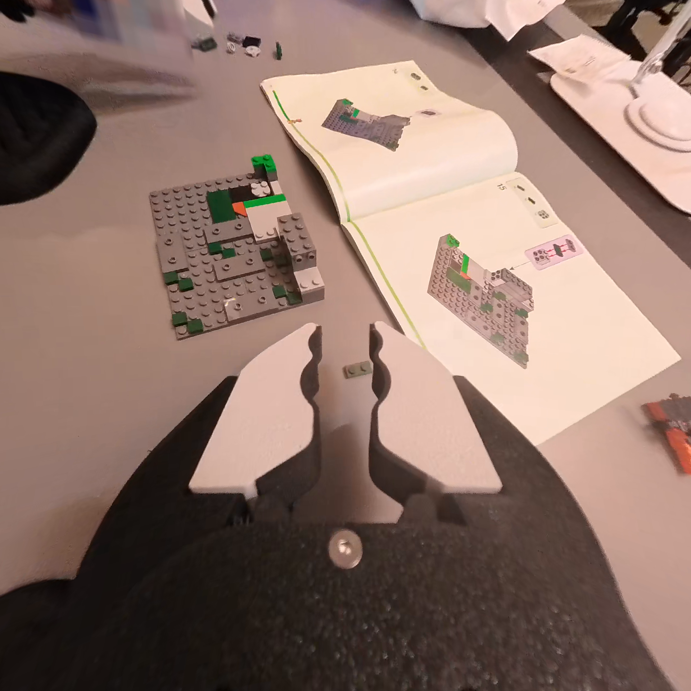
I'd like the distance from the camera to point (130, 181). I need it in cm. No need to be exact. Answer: Maybe 23 cm.
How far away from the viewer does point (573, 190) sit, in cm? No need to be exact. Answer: Somewhere near 27 cm.
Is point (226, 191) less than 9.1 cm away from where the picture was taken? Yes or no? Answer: No.
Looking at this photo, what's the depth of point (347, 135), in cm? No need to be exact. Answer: The camera is 25 cm from point (347, 135).
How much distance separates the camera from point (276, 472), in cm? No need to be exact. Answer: Around 7 cm.
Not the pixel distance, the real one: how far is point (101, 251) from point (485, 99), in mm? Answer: Approximately 392 mm.
